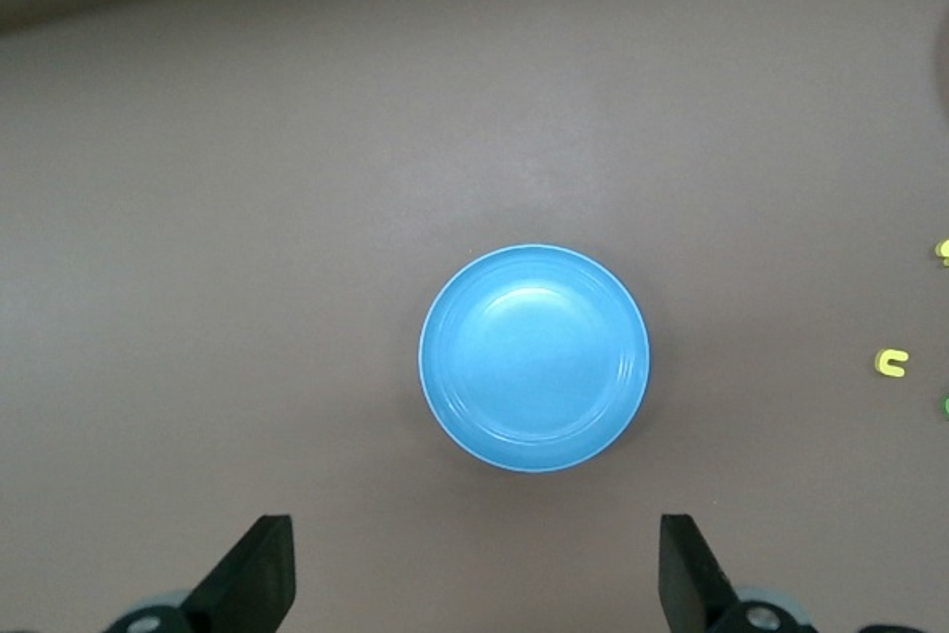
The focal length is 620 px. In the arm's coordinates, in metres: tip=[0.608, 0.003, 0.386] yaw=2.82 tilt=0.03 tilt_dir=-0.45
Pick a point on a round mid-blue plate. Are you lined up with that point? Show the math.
Round mid-blue plate: pixel (533, 338)
Spot straight below the gripper: (520, 327)
Error right in the picture: about 0.011 m
Error up in the picture: about -0.010 m
Picture right, in the arm's axes = (cos(yaw), sin(yaw)) = (cos(2.82), sin(2.82)) = (-0.949, 0.316)
Picture up, in the arm's axes = (-sin(yaw), cos(yaw)) = (-0.316, -0.949)
Move = error right * picture right + error up * picture up = 0.011 * (-0.949, 0.316) + (-0.010) * (-0.316, -0.949) = (-0.007, 0.013) m
Goal = tip + move = (0.608, 0.003) + (-0.007, 0.013) = (0.601, 0.016) m
Distance to move = sqrt((-0.007)^2 + 0.013^2) = 0.015 m
Lined up (within 0.02 m)? 0.015 < 0.02, so yes
